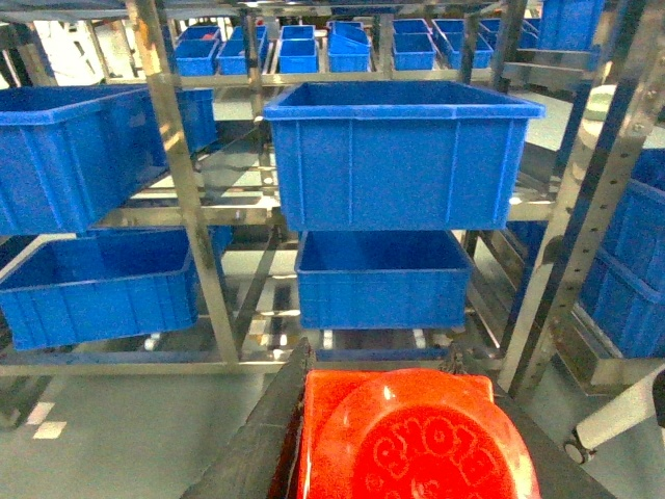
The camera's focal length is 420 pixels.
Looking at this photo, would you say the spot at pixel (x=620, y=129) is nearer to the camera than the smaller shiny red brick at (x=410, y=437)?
No
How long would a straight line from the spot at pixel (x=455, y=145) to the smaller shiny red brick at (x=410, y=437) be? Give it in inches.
Roughly 20.6 in
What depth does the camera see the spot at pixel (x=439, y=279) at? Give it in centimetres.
Roughly 100.8 cm
